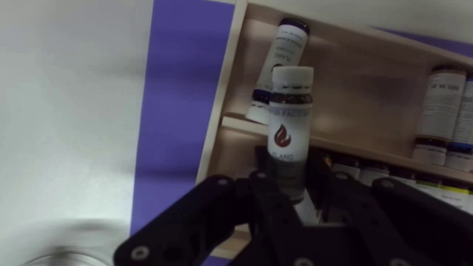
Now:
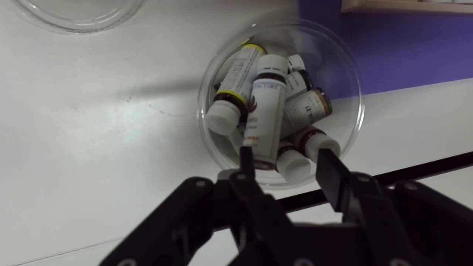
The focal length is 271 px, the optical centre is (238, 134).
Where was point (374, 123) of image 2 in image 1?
out of view
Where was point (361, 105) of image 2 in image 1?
out of view
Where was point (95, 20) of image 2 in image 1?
out of view
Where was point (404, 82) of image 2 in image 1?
out of view
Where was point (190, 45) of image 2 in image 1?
out of view
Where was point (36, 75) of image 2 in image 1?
out of view
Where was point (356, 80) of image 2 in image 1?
out of view
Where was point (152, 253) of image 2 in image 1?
on the gripper
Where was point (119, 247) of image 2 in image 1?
on the gripper
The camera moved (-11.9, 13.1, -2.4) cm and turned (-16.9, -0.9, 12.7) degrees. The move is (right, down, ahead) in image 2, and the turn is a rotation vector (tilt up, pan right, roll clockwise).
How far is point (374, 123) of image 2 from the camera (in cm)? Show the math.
Match in image 1: out of view, so can't triangulate
Estimated depth: about 28.2 cm
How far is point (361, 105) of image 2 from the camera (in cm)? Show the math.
Match in image 1: out of view, so can't triangulate
Estimated depth: about 27.1 cm
